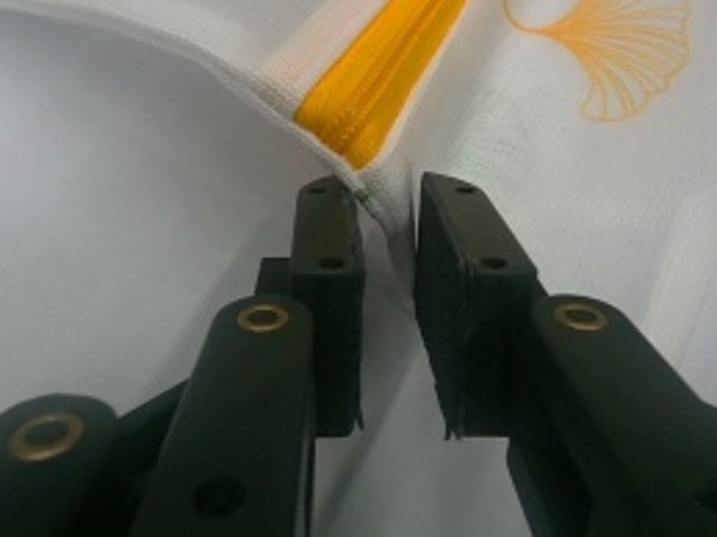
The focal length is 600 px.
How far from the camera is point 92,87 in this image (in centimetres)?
12.2

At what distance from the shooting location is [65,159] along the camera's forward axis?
0.116 metres

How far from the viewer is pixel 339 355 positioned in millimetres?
80

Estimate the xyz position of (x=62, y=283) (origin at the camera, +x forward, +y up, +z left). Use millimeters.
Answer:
(107, -3, 53)

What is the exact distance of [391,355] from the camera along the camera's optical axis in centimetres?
11.1

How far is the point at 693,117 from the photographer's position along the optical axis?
0.474ft

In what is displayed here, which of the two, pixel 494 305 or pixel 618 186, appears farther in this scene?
pixel 618 186

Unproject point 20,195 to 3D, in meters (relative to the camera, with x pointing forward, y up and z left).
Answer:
(0.112, 0.014, 0.064)

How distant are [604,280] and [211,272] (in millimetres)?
79

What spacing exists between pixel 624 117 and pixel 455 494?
0.310 ft

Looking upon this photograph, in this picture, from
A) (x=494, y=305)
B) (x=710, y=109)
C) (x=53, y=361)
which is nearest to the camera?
(x=494, y=305)

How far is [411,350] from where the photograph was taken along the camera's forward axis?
0.110m

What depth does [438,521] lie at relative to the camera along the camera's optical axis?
0.336 ft

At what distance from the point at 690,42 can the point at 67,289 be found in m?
0.159

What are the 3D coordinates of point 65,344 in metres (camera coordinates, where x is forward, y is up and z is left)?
(0.103, -0.013, 0.051)

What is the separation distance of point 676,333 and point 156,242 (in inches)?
4.11

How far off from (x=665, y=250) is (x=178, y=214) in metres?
0.102

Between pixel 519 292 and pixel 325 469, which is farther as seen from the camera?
pixel 325 469

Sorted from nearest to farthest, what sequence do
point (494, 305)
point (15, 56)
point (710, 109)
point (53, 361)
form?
point (494, 305)
point (53, 361)
point (15, 56)
point (710, 109)

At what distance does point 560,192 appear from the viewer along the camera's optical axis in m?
0.130

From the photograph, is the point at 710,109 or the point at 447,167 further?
the point at 710,109

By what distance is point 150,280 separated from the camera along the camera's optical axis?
4.32 inches
